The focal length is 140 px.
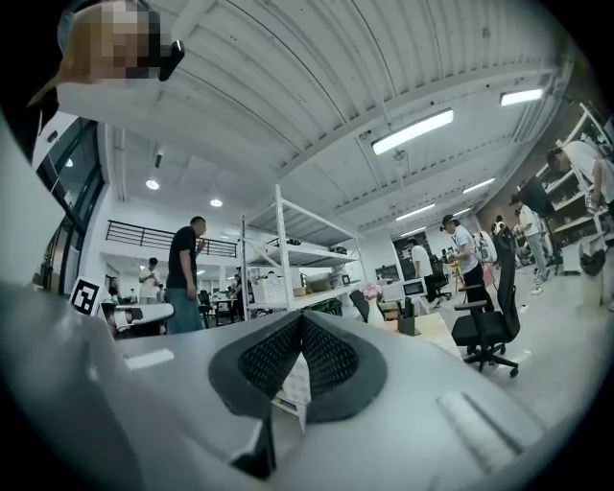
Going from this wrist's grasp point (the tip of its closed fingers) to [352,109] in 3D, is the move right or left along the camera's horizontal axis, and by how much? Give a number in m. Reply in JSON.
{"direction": "right", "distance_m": 0.610}

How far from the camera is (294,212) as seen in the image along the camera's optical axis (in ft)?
4.84

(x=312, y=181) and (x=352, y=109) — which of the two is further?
(x=312, y=181)

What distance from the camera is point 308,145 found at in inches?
72.09

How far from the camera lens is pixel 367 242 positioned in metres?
5.32

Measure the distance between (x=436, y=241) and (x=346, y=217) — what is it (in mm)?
3806

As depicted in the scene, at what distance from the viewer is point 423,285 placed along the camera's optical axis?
5.238 ft

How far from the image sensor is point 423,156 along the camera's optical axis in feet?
6.86

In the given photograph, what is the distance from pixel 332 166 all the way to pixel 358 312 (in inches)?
93.84

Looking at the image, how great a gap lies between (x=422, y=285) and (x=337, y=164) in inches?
88.56

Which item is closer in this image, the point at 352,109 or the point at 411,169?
the point at 352,109

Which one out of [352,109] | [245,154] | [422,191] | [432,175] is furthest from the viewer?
[422,191]

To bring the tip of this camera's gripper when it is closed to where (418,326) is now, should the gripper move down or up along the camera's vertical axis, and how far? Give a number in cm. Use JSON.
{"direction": "down", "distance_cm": 44.0}

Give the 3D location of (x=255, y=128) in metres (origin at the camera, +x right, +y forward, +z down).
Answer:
(-0.568, 1.463, -1.356)

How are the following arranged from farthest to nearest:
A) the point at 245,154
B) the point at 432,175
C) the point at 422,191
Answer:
the point at 422,191, the point at 432,175, the point at 245,154

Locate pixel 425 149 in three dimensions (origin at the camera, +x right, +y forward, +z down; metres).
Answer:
(2.226, 1.909, -1.668)

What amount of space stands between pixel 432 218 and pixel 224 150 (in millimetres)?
6517

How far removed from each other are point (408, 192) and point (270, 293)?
407.3 centimetres

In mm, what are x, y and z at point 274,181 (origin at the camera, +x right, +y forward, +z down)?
(-451, 2244, -961)

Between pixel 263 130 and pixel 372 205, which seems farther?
pixel 372 205

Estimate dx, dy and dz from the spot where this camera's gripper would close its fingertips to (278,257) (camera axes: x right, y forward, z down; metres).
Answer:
(-0.231, 1.318, 0.111)

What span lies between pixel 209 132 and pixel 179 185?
1.34 metres

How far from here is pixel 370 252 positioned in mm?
5204

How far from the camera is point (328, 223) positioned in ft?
6.18

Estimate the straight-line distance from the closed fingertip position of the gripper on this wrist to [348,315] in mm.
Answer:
2154

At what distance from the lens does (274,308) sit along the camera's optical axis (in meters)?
1.01

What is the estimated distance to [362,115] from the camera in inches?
54.43
